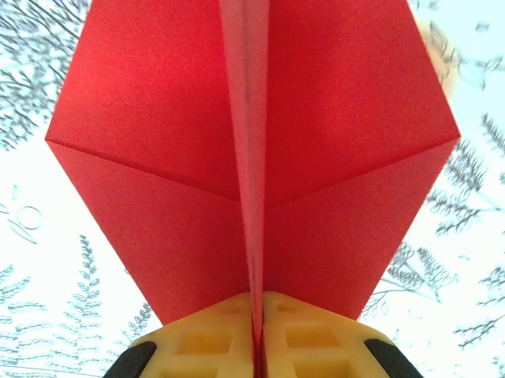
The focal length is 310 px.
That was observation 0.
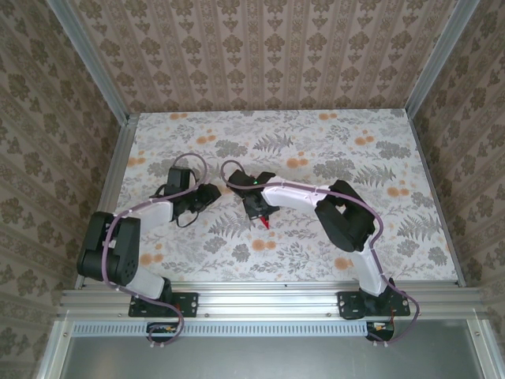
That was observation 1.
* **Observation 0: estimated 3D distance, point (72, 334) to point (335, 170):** 10 centimetres
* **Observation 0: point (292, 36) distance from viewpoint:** 8 centimetres
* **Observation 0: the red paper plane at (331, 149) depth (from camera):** 9 centimetres
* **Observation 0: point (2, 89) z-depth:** 9 centimetres
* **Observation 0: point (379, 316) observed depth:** 11 centimetres
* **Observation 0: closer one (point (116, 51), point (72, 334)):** point (116, 51)
